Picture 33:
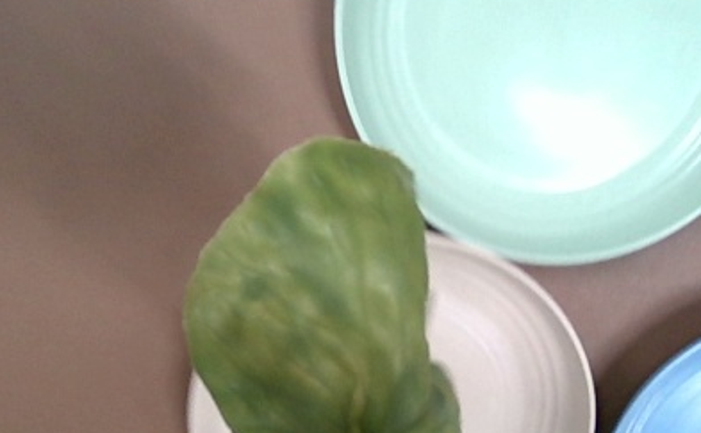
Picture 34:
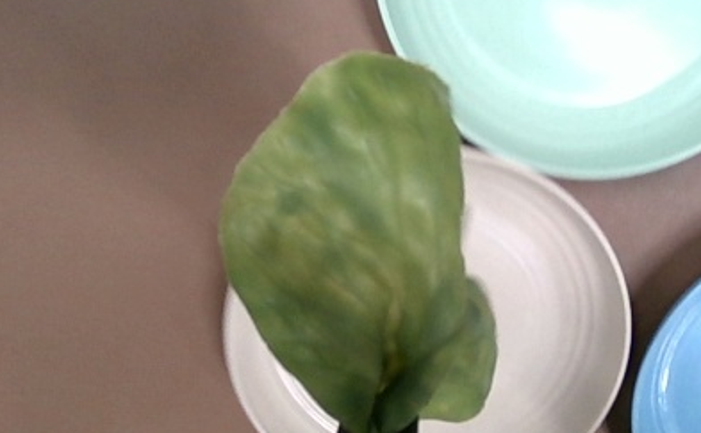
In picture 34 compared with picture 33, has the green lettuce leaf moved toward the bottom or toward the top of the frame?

toward the top

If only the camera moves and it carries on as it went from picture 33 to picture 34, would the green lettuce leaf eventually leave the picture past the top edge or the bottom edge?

the top edge

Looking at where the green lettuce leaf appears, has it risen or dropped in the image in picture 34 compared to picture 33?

risen

